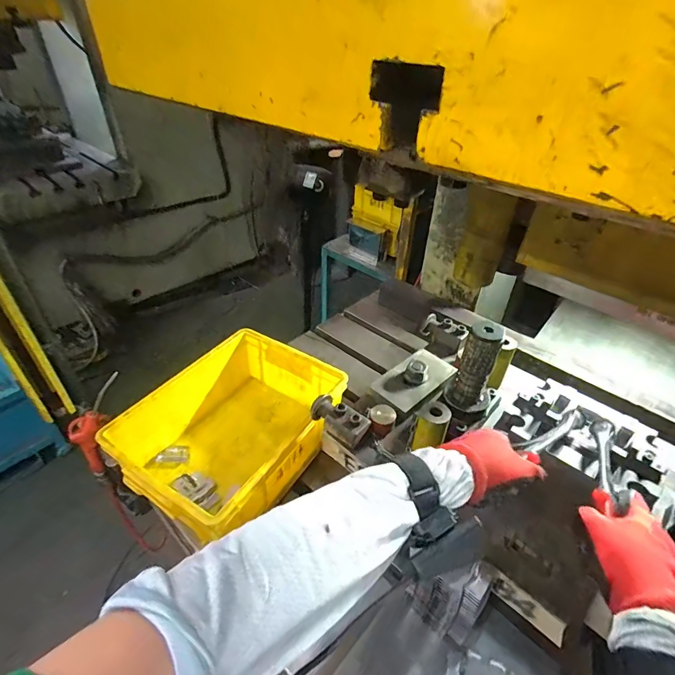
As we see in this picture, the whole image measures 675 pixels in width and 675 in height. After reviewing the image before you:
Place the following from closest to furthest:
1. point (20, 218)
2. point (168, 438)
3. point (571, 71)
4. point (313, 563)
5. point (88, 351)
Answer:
point (571, 71) → point (313, 563) → point (168, 438) → point (20, 218) → point (88, 351)

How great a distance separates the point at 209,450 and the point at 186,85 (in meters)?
0.60

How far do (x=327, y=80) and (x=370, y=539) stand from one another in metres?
0.30

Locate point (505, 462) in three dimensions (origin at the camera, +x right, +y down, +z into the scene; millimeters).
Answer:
(159, 118, 373)

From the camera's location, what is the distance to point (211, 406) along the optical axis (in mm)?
797

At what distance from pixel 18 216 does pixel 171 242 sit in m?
0.80

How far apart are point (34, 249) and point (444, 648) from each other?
8.515 ft

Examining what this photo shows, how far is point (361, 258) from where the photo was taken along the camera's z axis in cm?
166.2

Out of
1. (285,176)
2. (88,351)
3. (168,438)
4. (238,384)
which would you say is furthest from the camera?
(88,351)

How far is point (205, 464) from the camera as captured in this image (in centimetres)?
70.4

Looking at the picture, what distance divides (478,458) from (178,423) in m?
0.57

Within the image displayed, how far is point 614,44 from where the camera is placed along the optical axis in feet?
0.42

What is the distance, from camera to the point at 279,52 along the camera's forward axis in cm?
22.4

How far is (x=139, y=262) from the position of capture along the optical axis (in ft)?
8.50

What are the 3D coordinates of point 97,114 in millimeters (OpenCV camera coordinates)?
(-1336, -1240, 2197)

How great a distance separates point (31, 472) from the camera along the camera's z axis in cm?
187.7

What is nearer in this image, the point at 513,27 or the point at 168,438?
the point at 513,27

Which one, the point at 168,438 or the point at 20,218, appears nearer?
the point at 168,438

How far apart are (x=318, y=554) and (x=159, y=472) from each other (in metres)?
0.54

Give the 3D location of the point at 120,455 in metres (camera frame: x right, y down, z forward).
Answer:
(-0.327, 0.178, 0.595)

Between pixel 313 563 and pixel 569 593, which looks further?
pixel 569 593

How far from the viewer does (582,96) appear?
0.463ft

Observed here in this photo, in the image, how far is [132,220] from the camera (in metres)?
2.45
